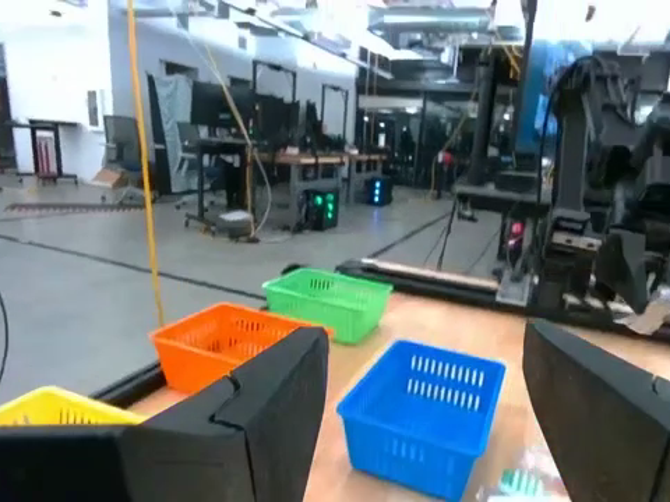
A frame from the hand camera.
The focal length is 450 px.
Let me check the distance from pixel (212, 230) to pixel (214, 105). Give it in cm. 123.4 cm.
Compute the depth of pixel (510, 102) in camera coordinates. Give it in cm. 131.1 cm.
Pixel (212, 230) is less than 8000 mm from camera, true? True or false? True.
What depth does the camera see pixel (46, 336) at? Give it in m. 2.382 m.
